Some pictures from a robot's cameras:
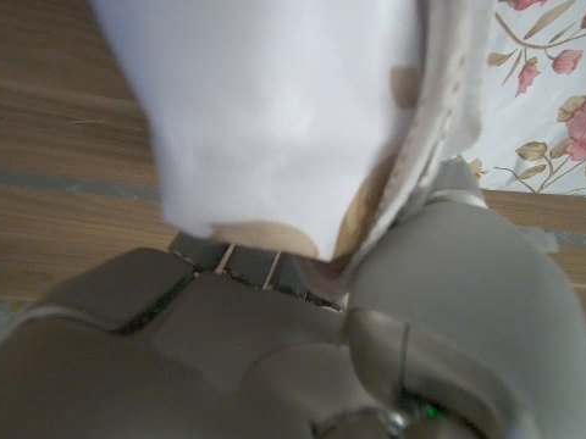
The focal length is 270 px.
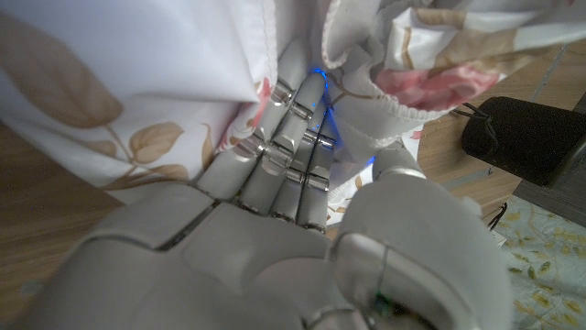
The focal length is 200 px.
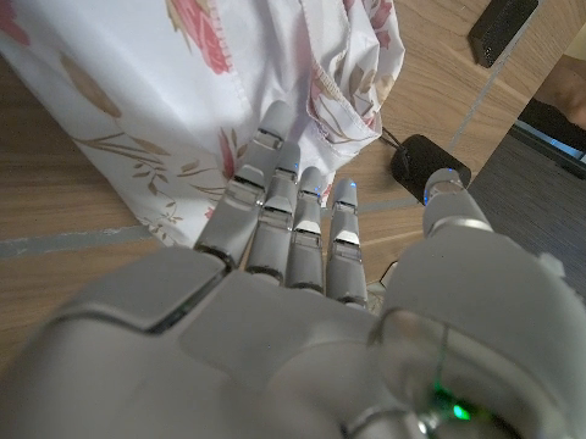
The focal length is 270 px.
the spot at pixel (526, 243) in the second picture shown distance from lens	45.6 cm
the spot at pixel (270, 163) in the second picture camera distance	9.9 cm
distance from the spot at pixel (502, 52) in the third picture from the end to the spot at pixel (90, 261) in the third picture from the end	45.8 cm
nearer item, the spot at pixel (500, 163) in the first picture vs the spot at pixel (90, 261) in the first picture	the spot at pixel (500, 163) in the first picture
